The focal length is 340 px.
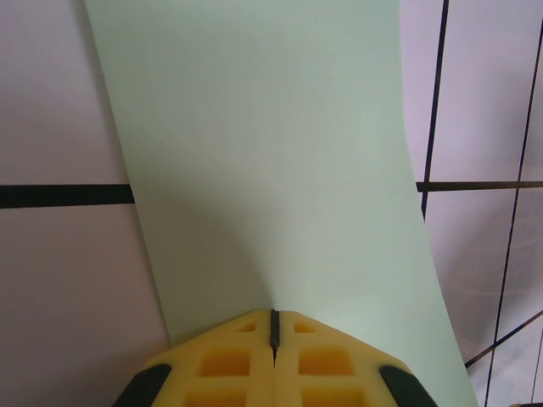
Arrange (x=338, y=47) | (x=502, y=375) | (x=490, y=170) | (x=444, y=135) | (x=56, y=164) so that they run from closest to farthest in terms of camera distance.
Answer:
(x=56, y=164), (x=338, y=47), (x=444, y=135), (x=490, y=170), (x=502, y=375)

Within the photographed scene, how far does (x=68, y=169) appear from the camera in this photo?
2.41 inches

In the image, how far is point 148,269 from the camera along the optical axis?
0.238 feet

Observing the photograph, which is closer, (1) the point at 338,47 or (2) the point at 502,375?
(1) the point at 338,47

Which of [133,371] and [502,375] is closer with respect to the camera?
[133,371]

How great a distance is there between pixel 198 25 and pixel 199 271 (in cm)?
5.5

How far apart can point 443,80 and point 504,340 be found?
0.596 ft

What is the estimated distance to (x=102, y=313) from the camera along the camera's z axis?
6.8cm

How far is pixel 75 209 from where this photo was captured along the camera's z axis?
0.206ft

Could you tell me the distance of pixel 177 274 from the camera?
0.077 meters

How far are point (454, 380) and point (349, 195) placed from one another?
14.0 cm

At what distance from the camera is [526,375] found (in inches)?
10.04

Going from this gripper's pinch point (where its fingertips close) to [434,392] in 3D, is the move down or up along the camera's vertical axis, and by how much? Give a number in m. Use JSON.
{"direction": "down", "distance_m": 0.059}

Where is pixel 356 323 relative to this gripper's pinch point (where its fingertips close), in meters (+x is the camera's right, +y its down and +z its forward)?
(0.029, 0.008, 0.025)

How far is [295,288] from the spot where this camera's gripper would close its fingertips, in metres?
0.013

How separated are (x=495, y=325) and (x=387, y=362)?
0.185 metres

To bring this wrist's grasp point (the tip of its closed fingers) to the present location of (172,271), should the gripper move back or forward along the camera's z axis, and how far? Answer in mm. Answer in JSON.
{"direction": "back", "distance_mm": 18}

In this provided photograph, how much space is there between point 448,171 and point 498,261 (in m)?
0.087

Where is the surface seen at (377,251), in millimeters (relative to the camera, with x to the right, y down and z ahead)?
(38, 16, 120)

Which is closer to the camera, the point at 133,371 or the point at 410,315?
the point at 133,371

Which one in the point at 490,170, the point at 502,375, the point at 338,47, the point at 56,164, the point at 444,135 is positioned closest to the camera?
the point at 56,164

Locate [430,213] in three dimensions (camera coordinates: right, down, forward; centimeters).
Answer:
(6.6, 0.3, 13.8)

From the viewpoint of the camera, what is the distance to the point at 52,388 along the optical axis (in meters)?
0.065

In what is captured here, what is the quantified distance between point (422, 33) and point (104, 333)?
13.4cm

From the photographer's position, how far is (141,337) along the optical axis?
0.242 feet

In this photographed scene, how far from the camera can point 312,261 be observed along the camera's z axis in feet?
0.334

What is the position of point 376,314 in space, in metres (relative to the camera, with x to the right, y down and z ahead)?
(0.040, 0.041, 0.125)
